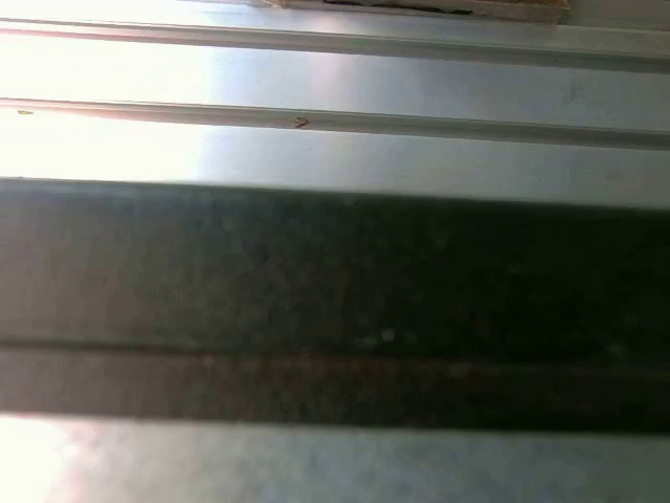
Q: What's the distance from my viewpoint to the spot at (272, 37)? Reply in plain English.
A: Roughly 0.204 metres.
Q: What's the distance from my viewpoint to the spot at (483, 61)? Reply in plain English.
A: Roughly 0.205 metres.
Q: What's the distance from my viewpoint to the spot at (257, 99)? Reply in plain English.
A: Roughly 0.202 metres.
